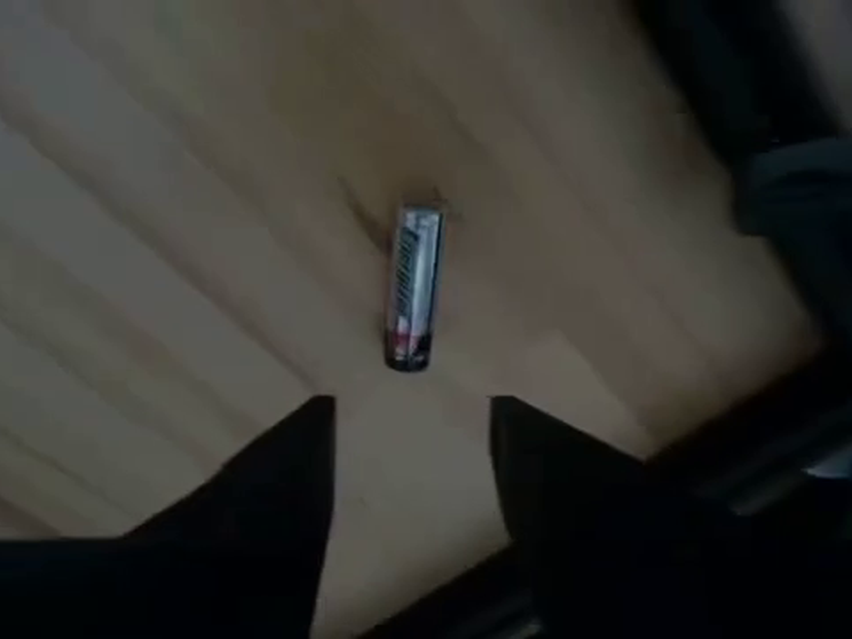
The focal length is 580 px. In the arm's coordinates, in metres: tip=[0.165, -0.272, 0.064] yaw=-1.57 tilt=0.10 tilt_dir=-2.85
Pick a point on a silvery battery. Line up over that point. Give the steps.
Silvery battery: at (414, 286)
Where the gripper would land: (386, 283)
Offset right in the image: about 0.008 m
Offset up in the image: about 0.001 m
Image right, in the arm's axes = (cos(yaw), sin(yaw)) = (cos(-1.57), sin(-1.57)) = (0.001, -1.000)
Image up, in the arm's axes = (-sin(yaw), cos(yaw)) = (1.000, 0.001)
Move = offset right * image right + offset up * image up = 0.008 * (0.001, -1.000) + 0.001 * (1.000, 0.001) = (0.001, -0.008) m
New position = tip + move = (0.165, -0.272) + (0.001, -0.008) = (0.166, -0.280) m
Distance to move = sqrt(0.001^2 + (-0.008)^2) = 0.008 m
Lined up already (within 0.02 m)? 0.008 < 0.02, so yes
